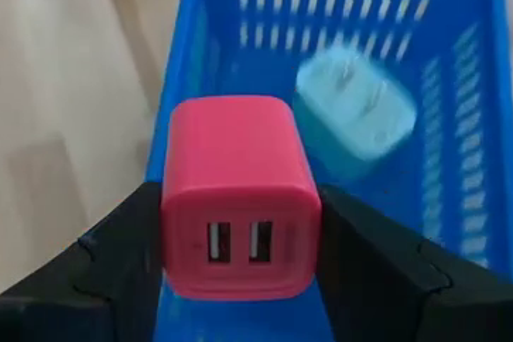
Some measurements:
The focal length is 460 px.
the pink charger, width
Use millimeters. 29 mm
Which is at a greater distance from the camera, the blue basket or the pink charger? the blue basket
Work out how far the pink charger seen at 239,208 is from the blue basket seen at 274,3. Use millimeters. 127 mm
